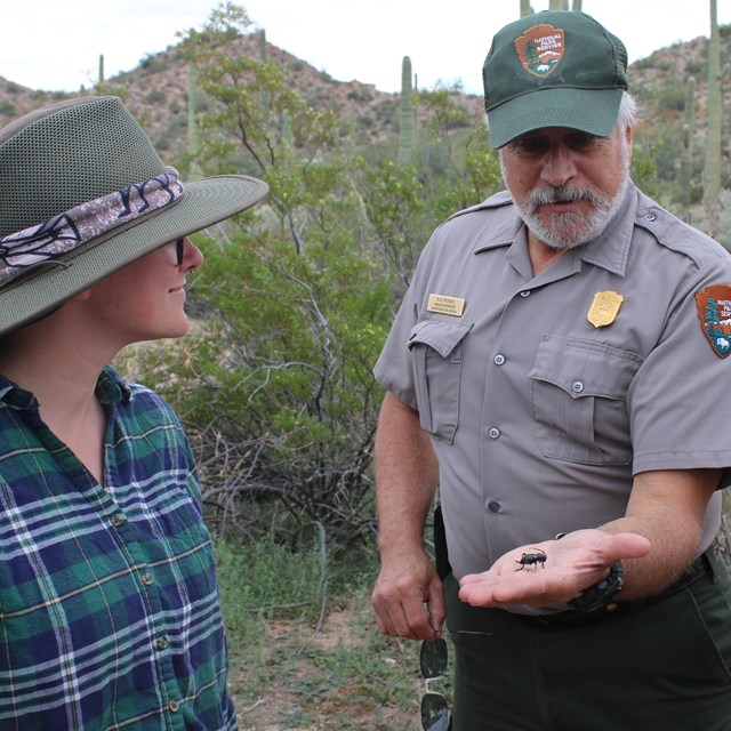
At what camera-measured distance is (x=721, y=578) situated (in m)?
2.19

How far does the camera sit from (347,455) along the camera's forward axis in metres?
5.26

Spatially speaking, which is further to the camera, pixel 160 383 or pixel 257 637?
pixel 160 383

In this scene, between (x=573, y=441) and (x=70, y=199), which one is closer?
(x=70, y=199)

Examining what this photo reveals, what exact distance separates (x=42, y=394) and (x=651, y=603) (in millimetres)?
1412

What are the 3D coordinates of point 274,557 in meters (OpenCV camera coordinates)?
(-0.49, 1.04, 4.88)

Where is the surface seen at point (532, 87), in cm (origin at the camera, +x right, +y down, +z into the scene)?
(40, -67, 218)

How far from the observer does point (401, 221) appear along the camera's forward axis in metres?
6.17

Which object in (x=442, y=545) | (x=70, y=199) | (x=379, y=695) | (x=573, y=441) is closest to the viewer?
(x=70, y=199)

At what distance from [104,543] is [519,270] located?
1.23 metres

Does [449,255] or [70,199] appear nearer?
[70,199]

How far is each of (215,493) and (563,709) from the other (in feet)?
11.2

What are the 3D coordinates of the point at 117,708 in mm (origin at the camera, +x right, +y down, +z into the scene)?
(-439, 606, 1595)

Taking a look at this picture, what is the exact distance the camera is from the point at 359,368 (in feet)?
16.9

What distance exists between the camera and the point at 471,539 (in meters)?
2.27

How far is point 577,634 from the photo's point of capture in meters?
2.11

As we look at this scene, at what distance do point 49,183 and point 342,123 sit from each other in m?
6.71

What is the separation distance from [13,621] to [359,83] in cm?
4522

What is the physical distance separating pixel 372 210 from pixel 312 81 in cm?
4016

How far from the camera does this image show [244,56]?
733 cm

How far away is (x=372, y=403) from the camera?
5.25m

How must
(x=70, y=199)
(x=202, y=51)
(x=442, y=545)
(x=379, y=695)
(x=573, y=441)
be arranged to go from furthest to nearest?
(x=202, y=51), (x=379, y=695), (x=442, y=545), (x=573, y=441), (x=70, y=199)

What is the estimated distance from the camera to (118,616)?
159cm
